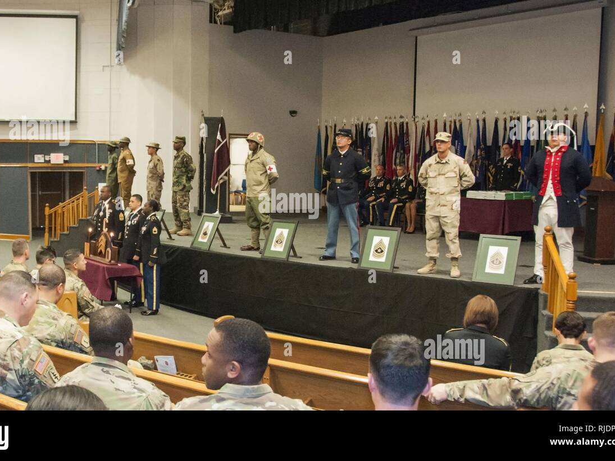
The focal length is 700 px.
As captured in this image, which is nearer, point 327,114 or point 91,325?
point 91,325

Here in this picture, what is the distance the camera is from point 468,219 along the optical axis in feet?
34.1

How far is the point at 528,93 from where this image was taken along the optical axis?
11.9 m

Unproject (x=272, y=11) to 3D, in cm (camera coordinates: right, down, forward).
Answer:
(-63, -388, 1235)

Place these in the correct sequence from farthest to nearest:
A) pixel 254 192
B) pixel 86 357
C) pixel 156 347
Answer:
pixel 254 192, pixel 156 347, pixel 86 357

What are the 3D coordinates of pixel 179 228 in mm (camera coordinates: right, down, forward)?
(-1988, -35, 10770)

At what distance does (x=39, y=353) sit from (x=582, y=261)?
254 inches

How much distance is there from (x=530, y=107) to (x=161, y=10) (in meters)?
7.43

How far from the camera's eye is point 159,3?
14049 mm

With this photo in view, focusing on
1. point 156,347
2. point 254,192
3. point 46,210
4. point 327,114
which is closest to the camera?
point 156,347

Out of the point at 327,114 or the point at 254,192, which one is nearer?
the point at 254,192

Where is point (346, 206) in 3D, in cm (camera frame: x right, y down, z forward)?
(43, -27, 773)

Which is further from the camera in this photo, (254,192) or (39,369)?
(254,192)

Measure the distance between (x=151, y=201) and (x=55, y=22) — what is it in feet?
23.8

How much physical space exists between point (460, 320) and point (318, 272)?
170cm

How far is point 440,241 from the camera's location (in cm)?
1040

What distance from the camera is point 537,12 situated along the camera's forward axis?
38.4ft

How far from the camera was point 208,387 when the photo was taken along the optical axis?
2.57 metres

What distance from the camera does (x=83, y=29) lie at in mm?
14278

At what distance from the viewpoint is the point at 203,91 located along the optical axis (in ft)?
46.6

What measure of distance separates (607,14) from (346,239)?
17.8 ft

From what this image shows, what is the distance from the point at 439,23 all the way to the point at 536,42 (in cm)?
221

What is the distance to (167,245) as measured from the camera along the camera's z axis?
9.44 m
